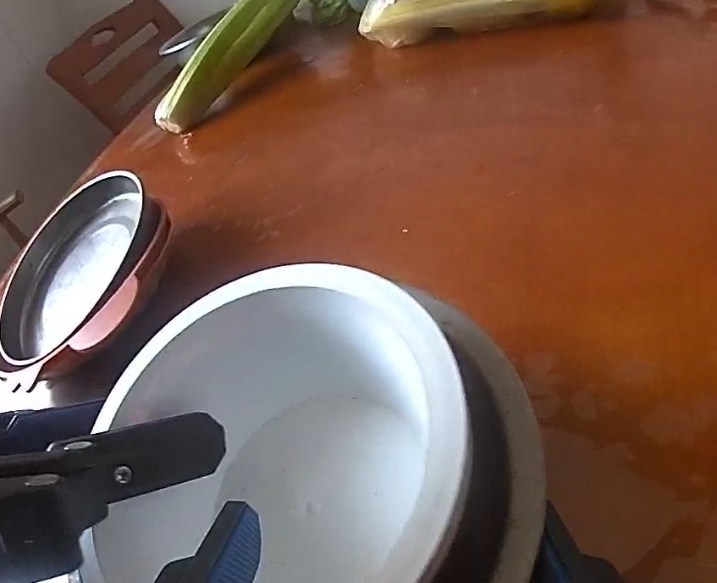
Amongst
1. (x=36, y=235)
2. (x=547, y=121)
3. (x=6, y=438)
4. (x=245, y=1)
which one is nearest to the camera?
(x=6, y=438)

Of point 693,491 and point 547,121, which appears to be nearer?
point 693,491

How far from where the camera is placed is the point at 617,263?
19.0 cm

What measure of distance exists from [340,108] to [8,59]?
1.217 metres

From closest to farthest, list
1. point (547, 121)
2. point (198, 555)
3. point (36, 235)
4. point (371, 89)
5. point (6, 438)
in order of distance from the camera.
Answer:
1. point (198, 555)
2. point (6, 438)
3. point (547, 121)
4. point (36, 235)
5. point (371, 89)

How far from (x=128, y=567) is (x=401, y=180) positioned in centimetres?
22.8

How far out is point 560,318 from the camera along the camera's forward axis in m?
0.182

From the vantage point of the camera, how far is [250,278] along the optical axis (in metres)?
0.149

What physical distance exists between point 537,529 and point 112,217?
325 mm

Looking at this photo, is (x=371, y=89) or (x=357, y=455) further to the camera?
(x=371, y=89)

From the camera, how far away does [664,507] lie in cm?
12.2

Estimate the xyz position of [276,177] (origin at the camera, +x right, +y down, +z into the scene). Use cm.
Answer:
(-5.4, -7.6, 33.7)

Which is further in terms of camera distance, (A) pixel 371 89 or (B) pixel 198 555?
(A) pixel 371 89

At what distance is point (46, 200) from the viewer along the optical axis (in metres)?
1.176

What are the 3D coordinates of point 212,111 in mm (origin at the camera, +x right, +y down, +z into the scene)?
(-150, -188, 501)

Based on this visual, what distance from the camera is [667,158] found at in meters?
0.224

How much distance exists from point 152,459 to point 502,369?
0.308ft

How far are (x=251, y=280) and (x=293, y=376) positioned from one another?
0.108 ft

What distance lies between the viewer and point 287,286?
140mm

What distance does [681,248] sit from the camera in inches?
7.23

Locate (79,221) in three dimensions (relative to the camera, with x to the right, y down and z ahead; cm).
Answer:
(-19.9, -5.7, 33.5)

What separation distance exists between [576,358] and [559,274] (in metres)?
0.041

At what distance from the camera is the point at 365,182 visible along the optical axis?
0.291 metres
